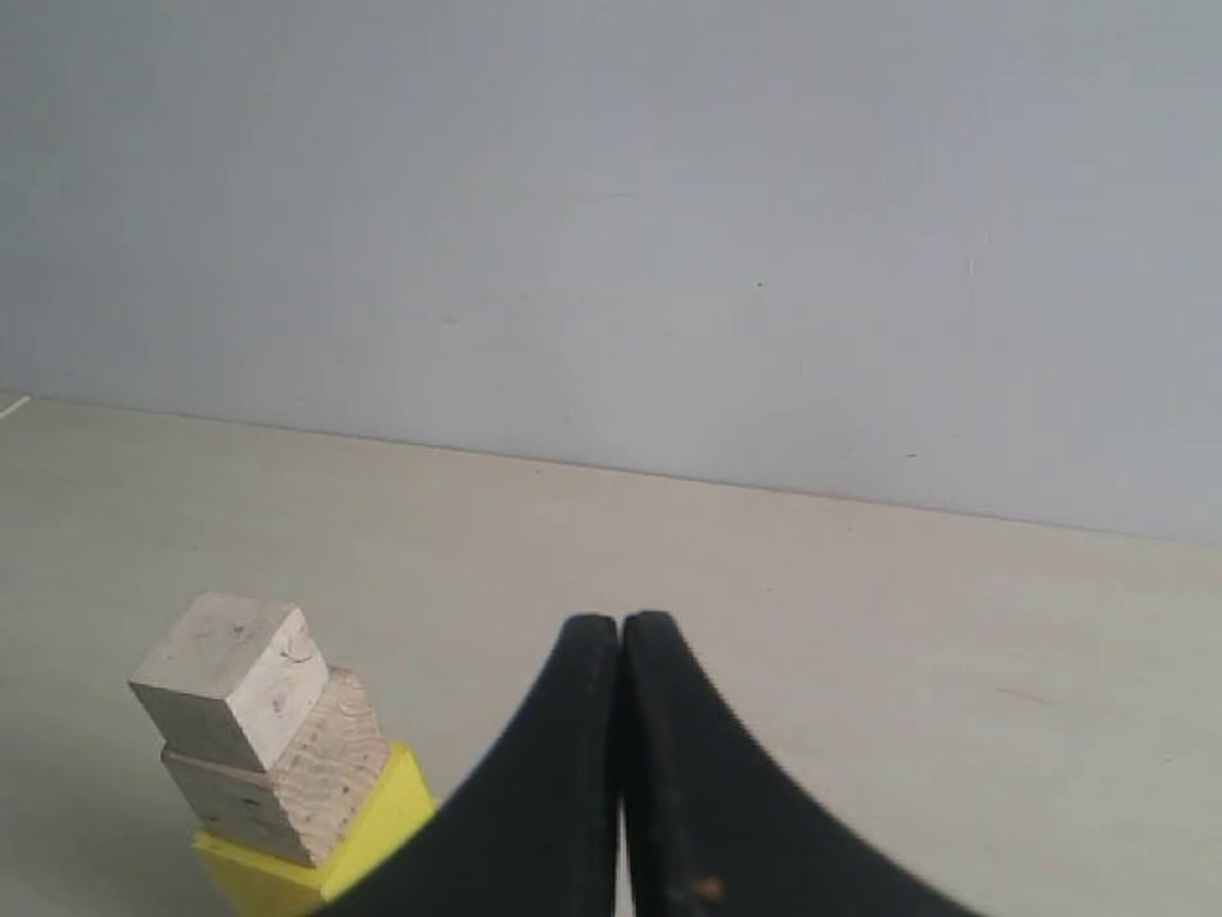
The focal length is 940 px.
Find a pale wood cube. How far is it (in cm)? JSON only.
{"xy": [231, 682], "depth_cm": 29.6}
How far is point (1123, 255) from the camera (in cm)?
50.3
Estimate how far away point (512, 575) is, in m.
0.647
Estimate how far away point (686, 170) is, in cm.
57.0
